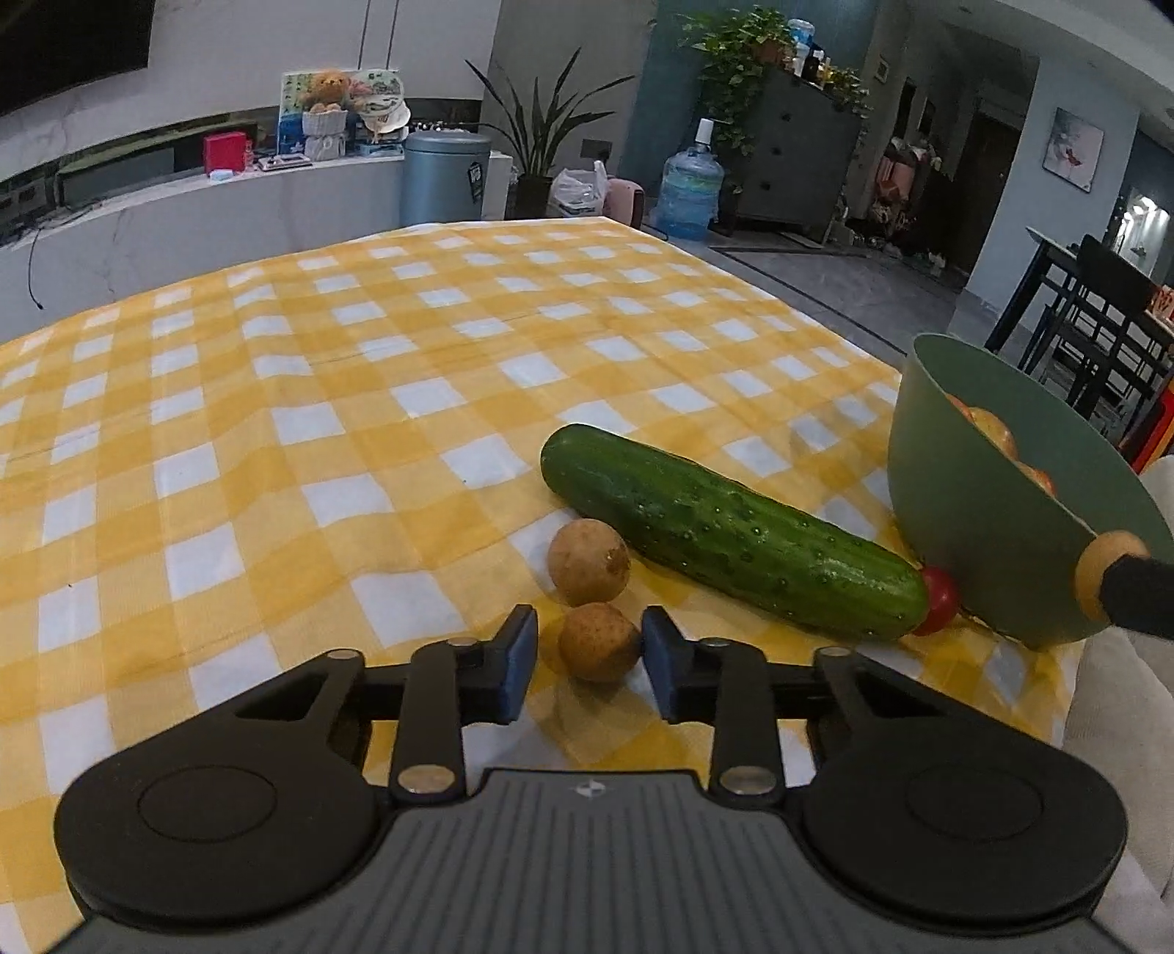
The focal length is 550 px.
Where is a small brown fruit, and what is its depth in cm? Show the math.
Pixel: (597, 642)
Edge pixels: (599, 602), (599, 685)
Size in the image = 685 - 602 = 83 px
Real size: about 2.5 cm
Distance from the camera = focal length * real size / size in the image = 550 * 2.5 / 83 = 16.6 cm
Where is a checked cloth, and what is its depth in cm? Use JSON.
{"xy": [293, 440], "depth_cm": 21.3}
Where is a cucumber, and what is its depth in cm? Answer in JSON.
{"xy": [735, 533], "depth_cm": 18.2}
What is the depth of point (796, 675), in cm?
9.3
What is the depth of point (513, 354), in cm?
30.6
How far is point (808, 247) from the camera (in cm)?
287.0
